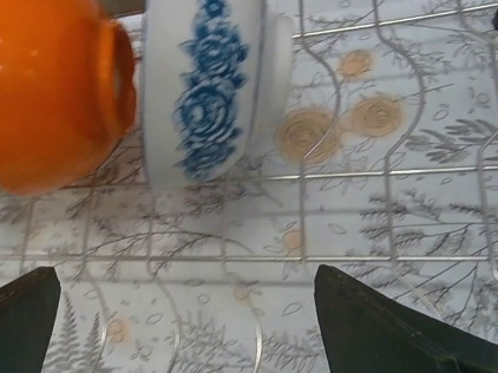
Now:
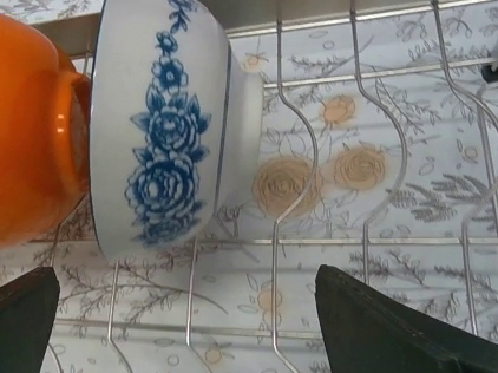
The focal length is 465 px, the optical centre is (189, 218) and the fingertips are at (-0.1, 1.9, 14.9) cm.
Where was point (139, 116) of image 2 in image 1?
[186, 43]
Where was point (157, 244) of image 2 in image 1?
[197, 172]
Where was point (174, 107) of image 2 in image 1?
[217, 35]
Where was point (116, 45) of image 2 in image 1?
out of view
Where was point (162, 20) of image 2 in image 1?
out of view
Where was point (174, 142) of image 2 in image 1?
[217, 67]
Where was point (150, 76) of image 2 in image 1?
[196, 7]
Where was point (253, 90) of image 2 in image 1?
[284, 32]
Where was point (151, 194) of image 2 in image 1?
[196, 117]
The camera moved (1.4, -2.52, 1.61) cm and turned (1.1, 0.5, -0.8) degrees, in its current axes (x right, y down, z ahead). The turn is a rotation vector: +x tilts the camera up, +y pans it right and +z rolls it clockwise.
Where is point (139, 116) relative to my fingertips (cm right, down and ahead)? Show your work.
Same point in image 1: (186, 43)
Lens distortion: small
Corrected for the turn = (186, 43) rotated by (-1.1, -0.5, 0.8) degrees = (184, 53)
Disparity in y = 53 - 116 = -63 px
Pixels from centre = 53 - 218 = -165 px
Depth = (focal length * move down - pixels from centre * move ahead) / disparity = (465 * (-2.52) - (-165) * 1.61) / (-63) = (-1171.8 - (-265.65)) / (-63) = -906.15 / (-63) = 14.4 cm
Right of the camera = (x - centre x) * depth / focal length = (139 - 189) * 14.4 / 465 = -1.5 cm
Down from the camera = (y - centre y) * depth / focal length = (116 - 218) * 14.4 / 465 = -3.2 cm
Offset = (right, down, depth) - fingertips = (-1.5, -3.2, 14.4) - (-0.1, 1.9, 14.9) = (-1.4, -5.1, -0.5) cm
Would the fingertips close on that exact spot? no
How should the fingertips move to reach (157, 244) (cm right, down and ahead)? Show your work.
Same point in image 1: (197, 172)
Lens distortion: small
Corrected for the turn = (197, 172) rotated by (-1.1, -0.5, 0.8) degrees = (194, 181)
Disparity in y = 181 - 244 = -63 px
Pixels from centre = 181 - 218 = -37 px
Depth = (focal length * move down - pixels from centre * move ahead) / disparity = (465 * (-2.52) - (-37) * 1.61) / (-63) = (-1171.8 - (-59.57)) / (-63) = -1112.23 / (-63) = 17.7 cm
Right of the camera = (x - centre x) * depth / focal length = (157 - 189) * 17.7 / 465 = -1.2 cm
Down from the camera = (y - centre y) * depth / focal length = (244 - 218) * 17.7 / 465 = 1.0 cm
Offset = (right, down, depth) - fingertips = (-1.2, 1.0, 17.7) - (-0.1, 1.9, 14.9) = (-1.1, -0.9, 2.8) cm
Would the fingertips close on that exact spot? no
